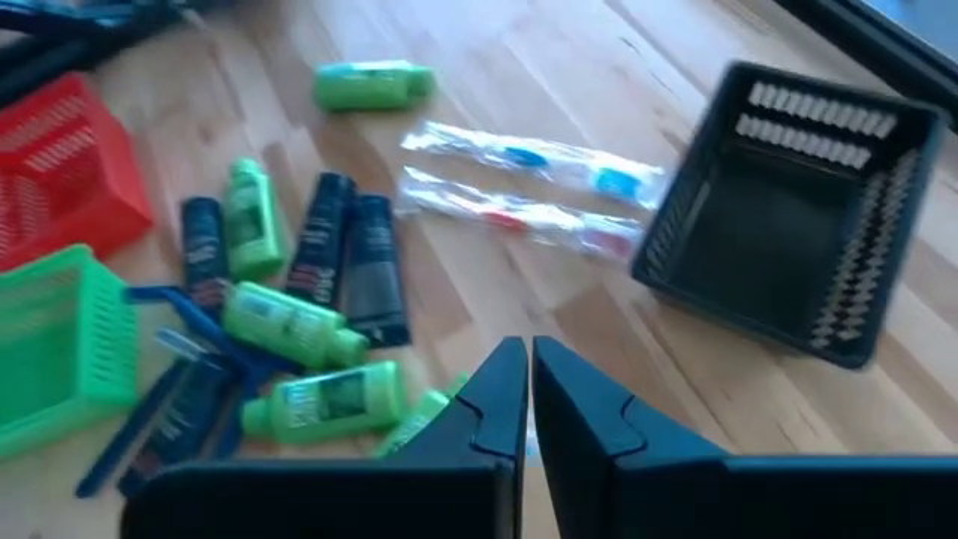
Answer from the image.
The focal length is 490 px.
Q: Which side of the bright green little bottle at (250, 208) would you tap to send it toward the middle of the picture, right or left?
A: left
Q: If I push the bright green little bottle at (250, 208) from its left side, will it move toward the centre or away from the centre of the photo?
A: toward the centre
